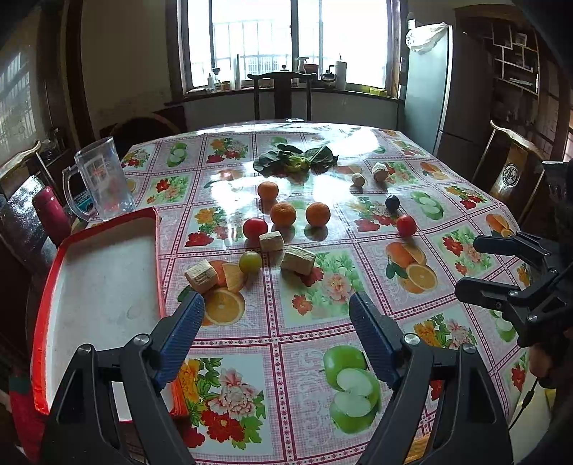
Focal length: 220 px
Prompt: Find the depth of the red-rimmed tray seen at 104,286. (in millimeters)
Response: 217 millimeters

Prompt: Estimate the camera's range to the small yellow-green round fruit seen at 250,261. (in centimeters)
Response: 24.2 centimeters

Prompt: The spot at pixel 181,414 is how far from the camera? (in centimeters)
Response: 11.1 centimeters

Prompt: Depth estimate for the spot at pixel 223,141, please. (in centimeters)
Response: 49.7 centimeters

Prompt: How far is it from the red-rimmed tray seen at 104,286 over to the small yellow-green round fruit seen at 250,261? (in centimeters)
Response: 21.0 centimeters

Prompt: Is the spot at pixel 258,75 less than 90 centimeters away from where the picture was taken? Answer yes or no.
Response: no

